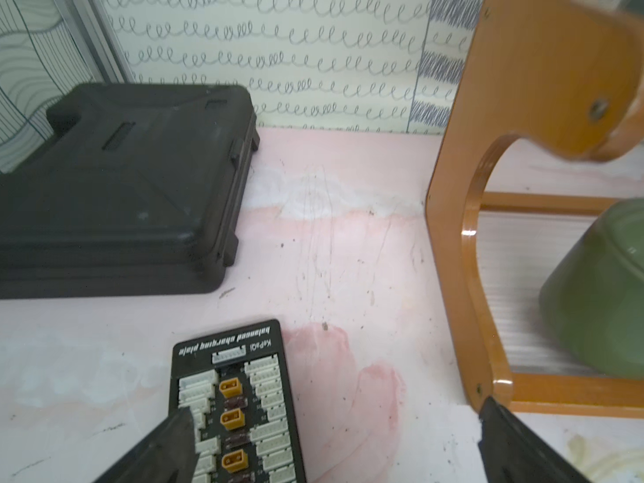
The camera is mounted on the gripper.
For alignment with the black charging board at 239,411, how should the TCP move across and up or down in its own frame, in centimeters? 5.4 cm to the left / 5.4 cm down
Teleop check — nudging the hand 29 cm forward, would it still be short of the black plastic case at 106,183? no
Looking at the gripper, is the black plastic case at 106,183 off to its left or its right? left
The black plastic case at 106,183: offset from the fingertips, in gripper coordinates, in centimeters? 16.6 cm to the left / 3.6 cm up / 14.9 cm forward
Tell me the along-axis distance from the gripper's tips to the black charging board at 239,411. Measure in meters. 0.045 m
